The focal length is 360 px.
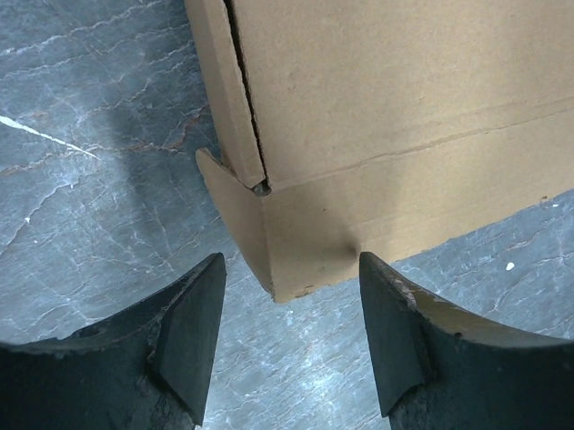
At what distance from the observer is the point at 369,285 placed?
126 mm

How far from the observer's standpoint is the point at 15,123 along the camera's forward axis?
0.136 meters

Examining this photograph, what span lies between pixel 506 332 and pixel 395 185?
0.074 metres

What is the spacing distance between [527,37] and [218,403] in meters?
0.234

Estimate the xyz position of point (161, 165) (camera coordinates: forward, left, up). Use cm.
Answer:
(15.8, 5.6, 2.2)

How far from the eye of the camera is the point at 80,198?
0.496ft

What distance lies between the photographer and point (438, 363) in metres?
0.066

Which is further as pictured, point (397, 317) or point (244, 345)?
point (244, 345)

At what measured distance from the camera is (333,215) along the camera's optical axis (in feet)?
0.429

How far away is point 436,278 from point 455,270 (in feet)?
0.053

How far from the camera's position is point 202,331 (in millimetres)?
112

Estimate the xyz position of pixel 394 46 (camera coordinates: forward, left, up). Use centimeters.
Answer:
(10.9, -3.3, 5.2)

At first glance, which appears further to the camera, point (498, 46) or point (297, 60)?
point (498, 46)

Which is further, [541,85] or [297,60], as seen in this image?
[541,85]

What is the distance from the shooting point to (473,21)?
116 mm

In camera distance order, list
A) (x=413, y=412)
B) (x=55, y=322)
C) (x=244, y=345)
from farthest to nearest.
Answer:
1. (x=244, y=345)
2. (x=55, y=322)
3. (x=413, y=412)

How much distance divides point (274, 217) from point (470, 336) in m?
0.071

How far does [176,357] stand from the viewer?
0.088 m

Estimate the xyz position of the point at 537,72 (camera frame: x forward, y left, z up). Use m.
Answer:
(0.134, -0.097, 0.055)

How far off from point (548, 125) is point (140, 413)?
18.1 centimetres

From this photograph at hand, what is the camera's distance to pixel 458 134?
133mm

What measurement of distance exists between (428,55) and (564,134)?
3.63 inches

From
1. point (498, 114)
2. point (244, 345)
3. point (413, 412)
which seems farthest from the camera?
point (244, 345)
